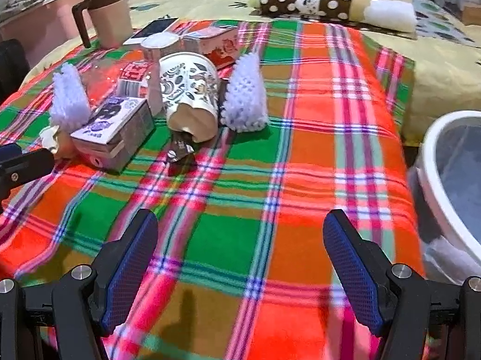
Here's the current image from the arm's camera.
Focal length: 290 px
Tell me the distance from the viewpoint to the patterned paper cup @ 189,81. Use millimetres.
252 millimetres or so.
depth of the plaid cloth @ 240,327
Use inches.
About 5.3 inches.
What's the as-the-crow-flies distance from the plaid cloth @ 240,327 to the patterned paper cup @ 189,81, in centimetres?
Straight line: 20.2 centimetres.
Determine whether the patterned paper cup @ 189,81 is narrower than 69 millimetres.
yes
